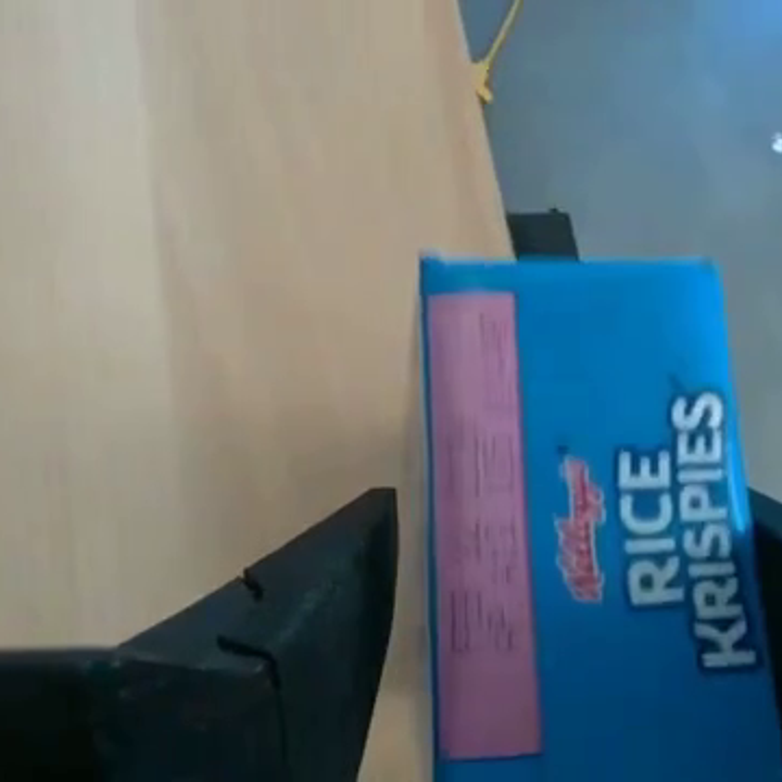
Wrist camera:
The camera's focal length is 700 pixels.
Input: What translation of the gripper, in its own frame, lands the fingertips on the box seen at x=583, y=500 in cm?
Output: right 0.0 cm; up 1.3 cm; back 2.0 cm
